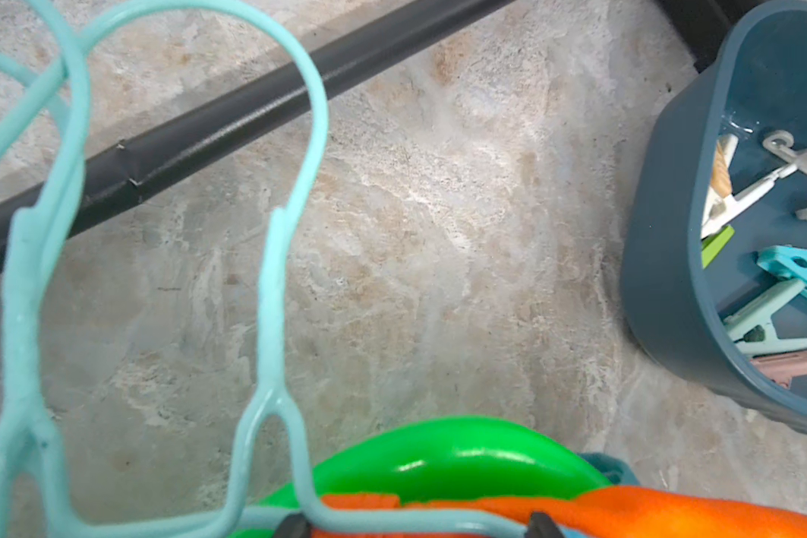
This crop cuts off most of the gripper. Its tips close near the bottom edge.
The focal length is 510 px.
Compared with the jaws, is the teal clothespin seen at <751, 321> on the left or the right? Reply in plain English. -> The teal clothespin seen at <751, 321> lies to the gripper's right.
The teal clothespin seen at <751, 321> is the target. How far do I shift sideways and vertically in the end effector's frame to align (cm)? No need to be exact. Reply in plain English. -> The in-plane displacement from the gripper axis to the teal clothespin seen at <751, 321> amounts to 16 cm to the right and 5 cm down.
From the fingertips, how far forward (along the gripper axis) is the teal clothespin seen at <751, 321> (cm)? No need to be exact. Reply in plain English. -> The forward distance from the fingertips along the gripper's axis to the teal clothespin seen at <751, 321> is 14 cm.
